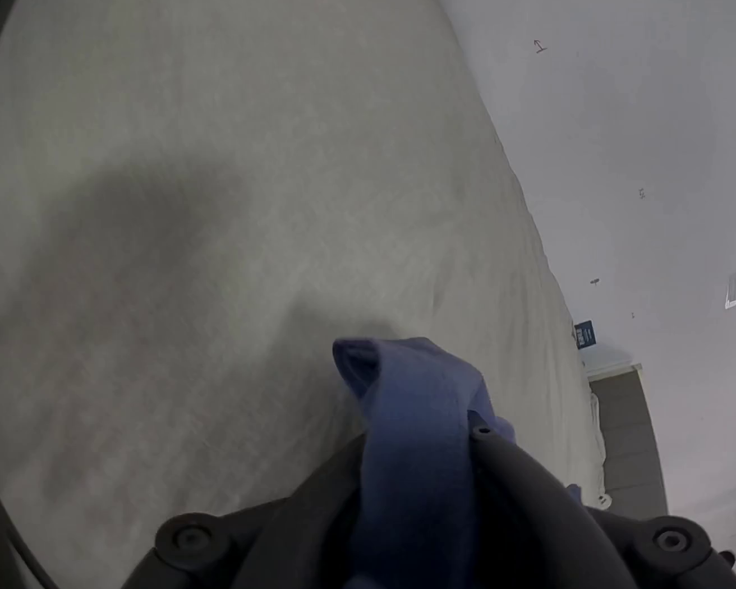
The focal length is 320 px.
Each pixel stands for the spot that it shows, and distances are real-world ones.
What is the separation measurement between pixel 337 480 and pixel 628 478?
1.47 meters

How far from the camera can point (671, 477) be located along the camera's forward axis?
69.15 inches

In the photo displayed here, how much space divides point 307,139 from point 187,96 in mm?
78

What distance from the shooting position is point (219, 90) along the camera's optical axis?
5.02 inches

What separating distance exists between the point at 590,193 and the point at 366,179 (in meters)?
1.14

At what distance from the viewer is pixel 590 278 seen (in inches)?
44.79

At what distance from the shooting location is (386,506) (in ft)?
0.23

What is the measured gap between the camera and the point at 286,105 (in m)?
0.16

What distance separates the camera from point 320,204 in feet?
0.57

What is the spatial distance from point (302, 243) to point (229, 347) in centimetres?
6.5

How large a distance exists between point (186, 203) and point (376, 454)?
11.2cm

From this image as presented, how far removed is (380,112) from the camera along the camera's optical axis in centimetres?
25.5

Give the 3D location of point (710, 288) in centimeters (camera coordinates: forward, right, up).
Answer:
(87.7, 157.0, -0.6)

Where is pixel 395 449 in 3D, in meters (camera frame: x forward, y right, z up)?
(0.082, 0.006, -0.043)

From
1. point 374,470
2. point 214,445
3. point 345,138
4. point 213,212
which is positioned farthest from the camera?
point 345,138

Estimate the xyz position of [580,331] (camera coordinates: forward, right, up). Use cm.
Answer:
(131.0, 102.7, -20.1)

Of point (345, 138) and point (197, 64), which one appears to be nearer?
point (197, 64)

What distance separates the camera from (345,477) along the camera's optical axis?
0.247 feet

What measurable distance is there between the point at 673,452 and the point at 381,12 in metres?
3.26

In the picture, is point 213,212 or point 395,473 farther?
point 213,212

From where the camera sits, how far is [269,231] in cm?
14.4

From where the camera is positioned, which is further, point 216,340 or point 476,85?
point 476,85

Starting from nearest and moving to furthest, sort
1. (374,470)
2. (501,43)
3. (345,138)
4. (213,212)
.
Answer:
(374,470) → (213,212) → (345,138) → (501,43)
